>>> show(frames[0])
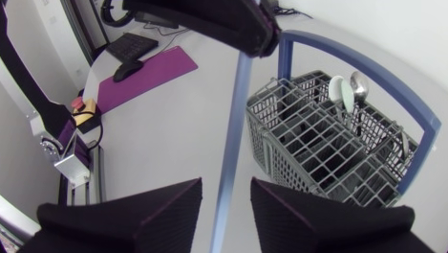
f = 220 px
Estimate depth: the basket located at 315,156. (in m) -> 0.211
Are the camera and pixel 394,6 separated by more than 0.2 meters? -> Yes.
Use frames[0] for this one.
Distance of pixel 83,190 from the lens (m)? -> 0.341
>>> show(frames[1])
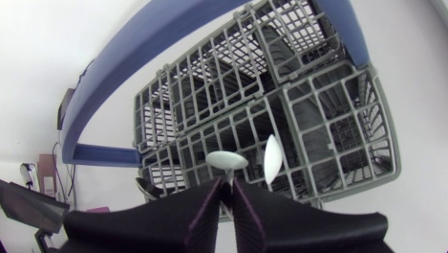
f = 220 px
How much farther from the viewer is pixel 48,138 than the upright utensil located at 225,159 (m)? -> 1.174
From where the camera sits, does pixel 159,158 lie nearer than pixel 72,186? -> Yes.
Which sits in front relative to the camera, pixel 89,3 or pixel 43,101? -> pixel 89,3
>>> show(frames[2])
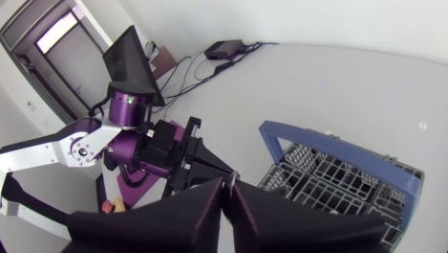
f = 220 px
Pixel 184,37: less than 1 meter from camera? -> No.
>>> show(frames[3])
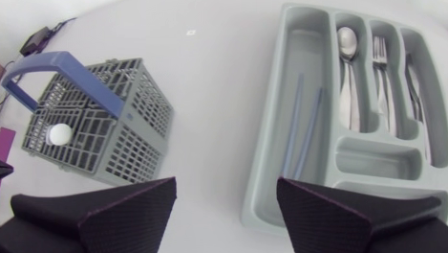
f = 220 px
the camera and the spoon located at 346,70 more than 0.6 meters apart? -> No.
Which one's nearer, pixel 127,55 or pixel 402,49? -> pixel 402,49
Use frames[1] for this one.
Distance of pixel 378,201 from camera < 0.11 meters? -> No.
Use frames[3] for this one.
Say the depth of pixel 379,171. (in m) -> 0.223
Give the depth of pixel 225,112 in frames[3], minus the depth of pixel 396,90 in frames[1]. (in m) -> 0.147
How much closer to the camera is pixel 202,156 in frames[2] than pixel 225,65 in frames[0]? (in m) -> 0.307
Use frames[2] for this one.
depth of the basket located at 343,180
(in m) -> 0.253
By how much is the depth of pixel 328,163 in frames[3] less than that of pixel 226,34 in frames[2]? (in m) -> 0.979
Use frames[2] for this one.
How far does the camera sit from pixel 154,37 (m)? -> 2.164
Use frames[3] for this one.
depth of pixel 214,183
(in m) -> 0.277
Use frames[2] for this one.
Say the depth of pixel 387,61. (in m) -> 0.497
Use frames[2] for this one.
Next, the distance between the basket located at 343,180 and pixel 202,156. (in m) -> 0.201
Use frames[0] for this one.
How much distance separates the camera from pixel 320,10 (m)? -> 0.755
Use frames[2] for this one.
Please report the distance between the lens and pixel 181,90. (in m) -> 1.110
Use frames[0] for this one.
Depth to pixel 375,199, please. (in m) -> 0.160
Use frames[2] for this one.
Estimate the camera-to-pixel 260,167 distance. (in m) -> 0.503
